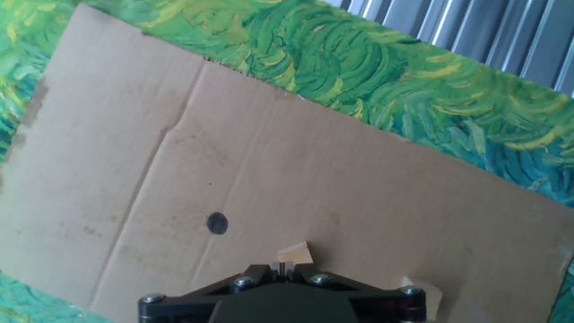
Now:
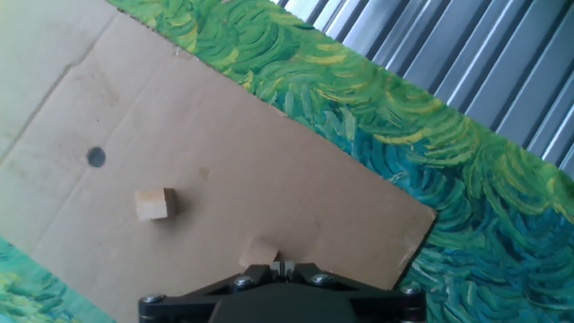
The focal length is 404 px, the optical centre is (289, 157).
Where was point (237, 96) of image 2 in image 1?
[352, 129]
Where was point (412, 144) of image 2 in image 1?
[545, 147]
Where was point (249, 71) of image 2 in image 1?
[358, 99]
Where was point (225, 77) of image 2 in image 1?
[334, 111]
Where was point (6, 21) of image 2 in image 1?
[80, 93]
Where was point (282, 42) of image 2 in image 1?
[388, 62]
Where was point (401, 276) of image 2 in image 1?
[562, 284]
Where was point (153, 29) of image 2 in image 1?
[247, 73]
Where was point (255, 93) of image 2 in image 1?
[369, 122]
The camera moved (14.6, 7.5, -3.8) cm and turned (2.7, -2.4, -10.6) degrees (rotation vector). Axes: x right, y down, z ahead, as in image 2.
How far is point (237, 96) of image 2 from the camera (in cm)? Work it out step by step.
Match in image 1: (352, 129)
Lens distortion: small
Without the rotation = (352, 129) rotated by (-2.7, 2.4, 10.6) degrees = (372, 162)
Disparity in x = 372 - 237 = 135 px
Pixels from centre = 372 - 289 = 83 px
Depth = (focal length * move right - pixels from centre * move ahead) / disparity = (404 * 14.6 - 83 * (-3.8)) / 135 = (5898.4 - (-315.4)) / 135 = 6213.8 / 135 = 46.0 cm
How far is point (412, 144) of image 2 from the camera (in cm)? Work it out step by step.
Match in image 1: (545, 147)
Lens distortion: small
Without the rotation = (545, 147) rotated by (-2.7, 2.4, 10.6) degrees = (566, 216)
Disparity in x = 566 - 412 = 154 px
Pixels from centre = 566 - 289 = 277 px
Depth = (focal length * move right - pixels from centre * move ahead) / disparity = (404 * 14.6 - 277 * (-3.8)) / 154 = (5898.4 - (-1052.6)) / 154 = 6951 / 154 = 45.1 cm
